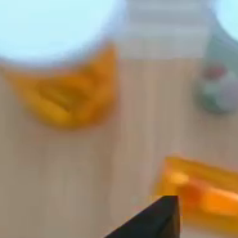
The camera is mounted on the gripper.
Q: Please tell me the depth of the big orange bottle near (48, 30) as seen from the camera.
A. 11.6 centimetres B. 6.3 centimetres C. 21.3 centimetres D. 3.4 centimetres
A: A
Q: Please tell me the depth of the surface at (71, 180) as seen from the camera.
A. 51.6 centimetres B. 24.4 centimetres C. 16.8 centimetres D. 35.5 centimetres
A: C
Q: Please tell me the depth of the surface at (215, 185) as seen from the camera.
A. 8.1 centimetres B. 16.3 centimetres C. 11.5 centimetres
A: B
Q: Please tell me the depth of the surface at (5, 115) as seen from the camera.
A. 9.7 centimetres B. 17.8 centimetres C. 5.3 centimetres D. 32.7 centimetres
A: B
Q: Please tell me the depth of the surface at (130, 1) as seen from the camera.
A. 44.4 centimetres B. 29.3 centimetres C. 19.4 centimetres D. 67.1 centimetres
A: C
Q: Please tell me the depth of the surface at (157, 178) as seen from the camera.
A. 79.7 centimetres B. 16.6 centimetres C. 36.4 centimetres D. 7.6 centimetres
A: B
